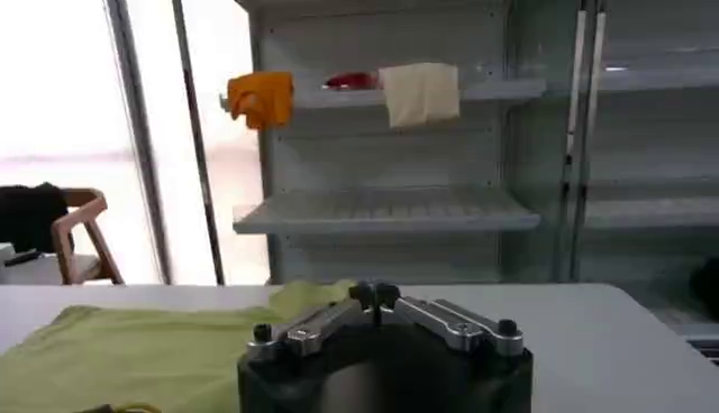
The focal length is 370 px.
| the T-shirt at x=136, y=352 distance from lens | 0.43 metres |
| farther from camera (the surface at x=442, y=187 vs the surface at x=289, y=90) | the surface at x=442, y=187 |
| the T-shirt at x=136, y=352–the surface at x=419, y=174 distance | 1.14 metres |
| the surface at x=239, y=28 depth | 1.51 metres |
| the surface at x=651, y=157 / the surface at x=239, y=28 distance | 1.65 metres |
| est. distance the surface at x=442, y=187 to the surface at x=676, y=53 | 0.89 metres |
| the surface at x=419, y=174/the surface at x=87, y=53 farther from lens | the surface at x=87, y=53 |
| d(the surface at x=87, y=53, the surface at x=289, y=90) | 1.31 metres |
